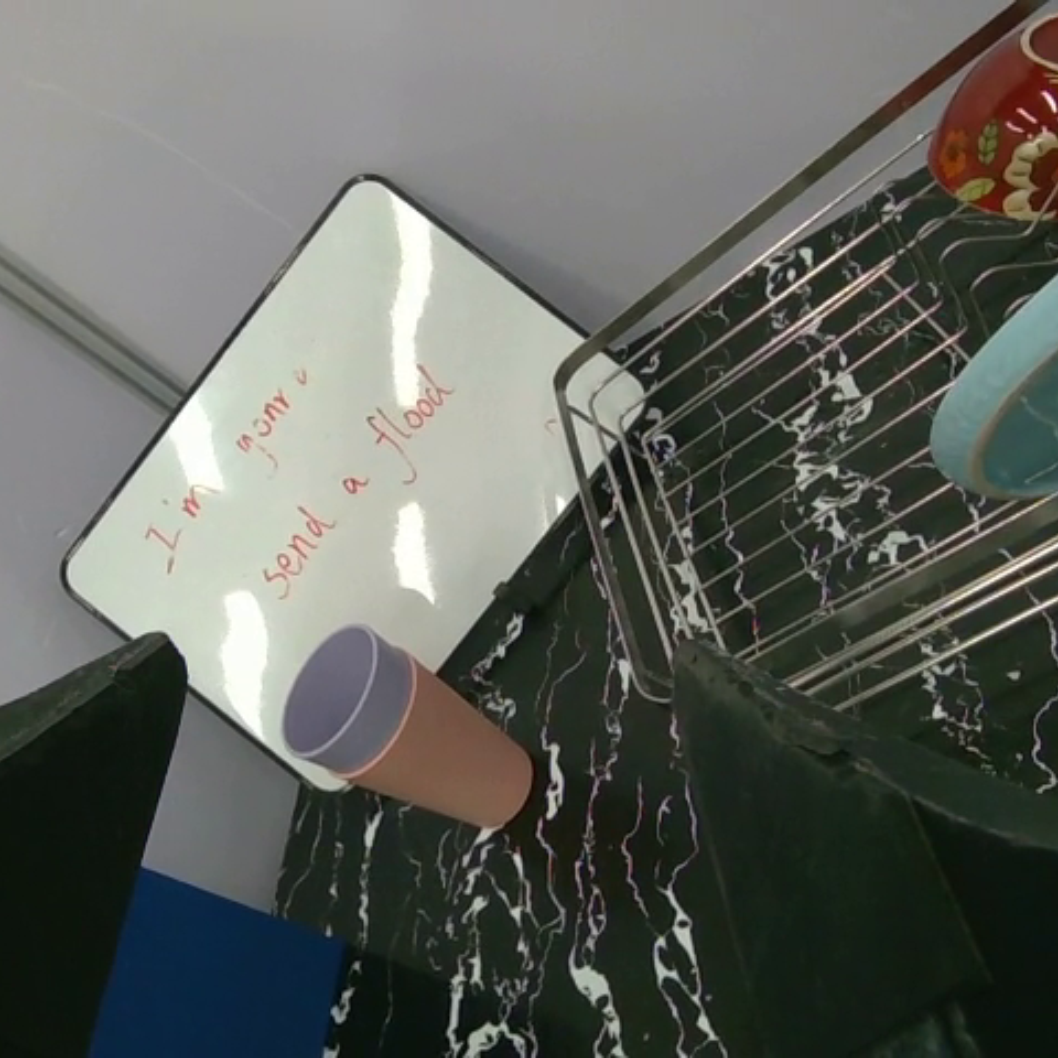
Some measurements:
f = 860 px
Question: Suppose the arm on whichever side of the frame is closer handles the salmon-pink cup at column 369, row 715. Is that the right-side arm?
Answer: no

Question: To find the glossy red bowl at column 1039, row 131 in a copy of this photo flipped top-to-bottom, should you look on the left or right?
Answer: right

